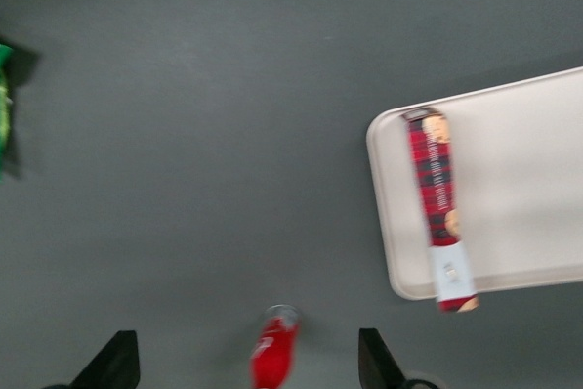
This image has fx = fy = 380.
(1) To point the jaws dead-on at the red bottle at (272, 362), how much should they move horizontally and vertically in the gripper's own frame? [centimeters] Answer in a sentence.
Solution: Aligning the claw with the red bottle at (272, 362) in the end effector's frame takes 1.3 centimeters right and 17.4 centimeters down.
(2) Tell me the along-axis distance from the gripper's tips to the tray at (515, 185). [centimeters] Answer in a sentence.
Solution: The axial distance from the jaws to the tray at (515, 185) is 31.5 centimeters.
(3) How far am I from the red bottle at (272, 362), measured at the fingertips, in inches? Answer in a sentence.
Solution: Distance from the claw tips to the red bottle at (272, 362) is estimated at 12.3 inches.
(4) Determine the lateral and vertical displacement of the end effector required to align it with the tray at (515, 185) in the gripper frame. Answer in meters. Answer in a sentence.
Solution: To line the gripper up with the tray at (515, 185) in its own frame, it should move 0.316 meters right and 0.031 meters up.
